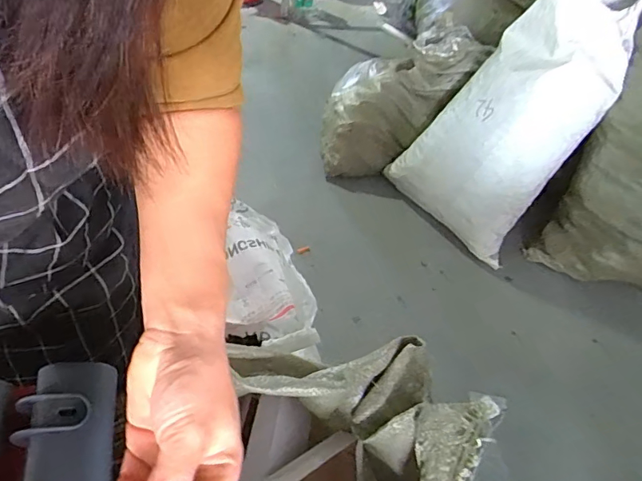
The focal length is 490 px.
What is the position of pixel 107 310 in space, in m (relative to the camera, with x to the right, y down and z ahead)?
(-0.207, 0.068, 0.450)

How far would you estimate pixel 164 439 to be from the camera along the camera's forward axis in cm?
23.1

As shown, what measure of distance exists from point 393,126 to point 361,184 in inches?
8.42

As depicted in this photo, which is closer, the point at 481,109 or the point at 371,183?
the point at 481,109

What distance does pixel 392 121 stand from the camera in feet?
5.428

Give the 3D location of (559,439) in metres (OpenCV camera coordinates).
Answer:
(0.605, 0.510, 1.303)

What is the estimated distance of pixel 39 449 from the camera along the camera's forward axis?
11.93 inches

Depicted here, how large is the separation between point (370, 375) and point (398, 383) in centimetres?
3.0

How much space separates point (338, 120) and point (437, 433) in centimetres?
140.9

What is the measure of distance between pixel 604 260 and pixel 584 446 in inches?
21.67

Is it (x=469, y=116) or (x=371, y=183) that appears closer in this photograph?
(x=469, y=116)

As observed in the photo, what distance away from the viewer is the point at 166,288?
0.278 meters

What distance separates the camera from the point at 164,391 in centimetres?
24.2

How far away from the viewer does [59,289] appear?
0.400 m

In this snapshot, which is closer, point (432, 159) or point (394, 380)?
point (394, 380)

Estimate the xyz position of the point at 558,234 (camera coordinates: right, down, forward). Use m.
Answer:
(0.716, -0.016, 1.566)

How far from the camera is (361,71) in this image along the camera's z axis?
1803mm

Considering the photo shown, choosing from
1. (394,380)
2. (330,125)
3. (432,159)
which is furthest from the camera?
(330,125)

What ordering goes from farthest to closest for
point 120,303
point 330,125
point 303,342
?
1. point 330,125
2. point 303,342
3. point 120,303

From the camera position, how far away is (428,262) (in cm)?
157.4

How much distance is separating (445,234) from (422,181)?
0.189m

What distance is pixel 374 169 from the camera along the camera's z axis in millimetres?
1653

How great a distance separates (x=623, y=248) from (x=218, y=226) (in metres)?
1.515
